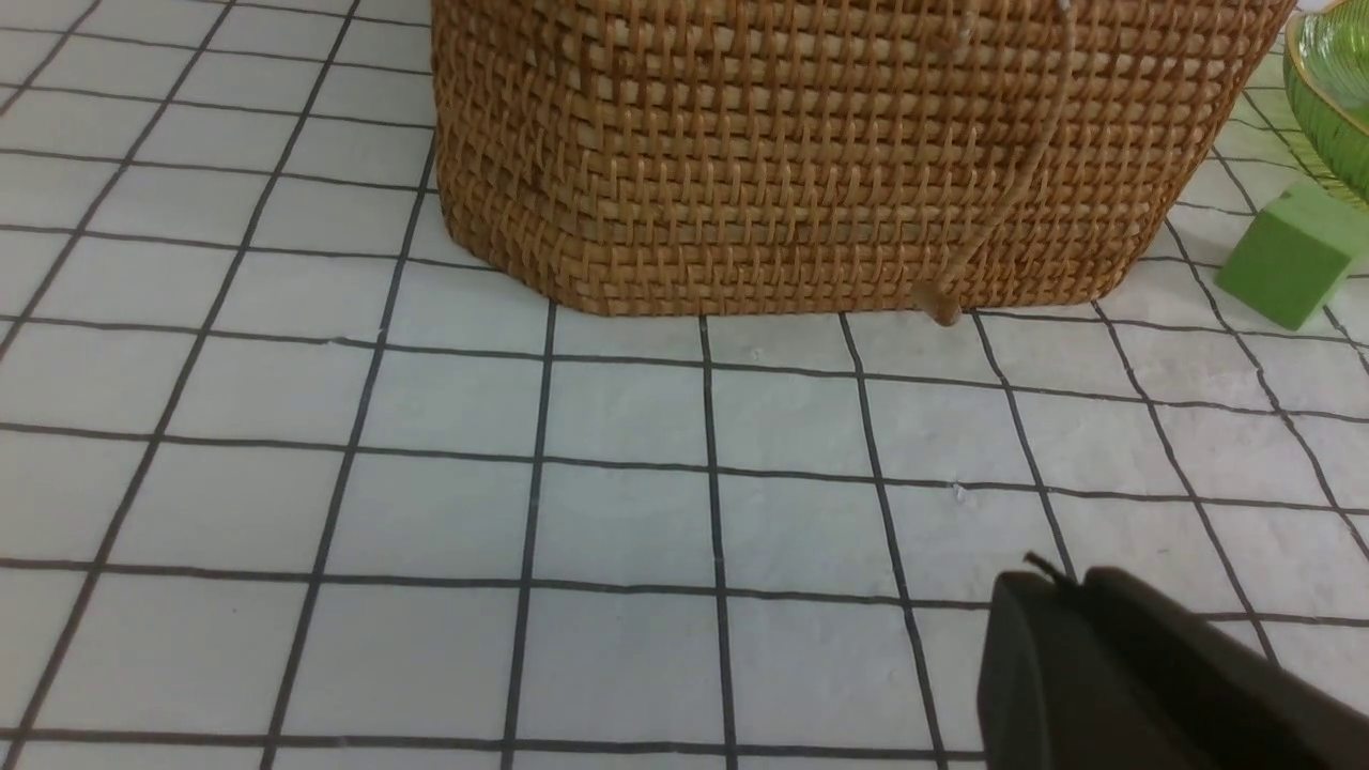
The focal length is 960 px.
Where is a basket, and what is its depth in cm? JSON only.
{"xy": [814, 150], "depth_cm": 27.8}
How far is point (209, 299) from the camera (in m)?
0.293
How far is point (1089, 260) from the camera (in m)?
0.334
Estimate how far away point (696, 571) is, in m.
0.249
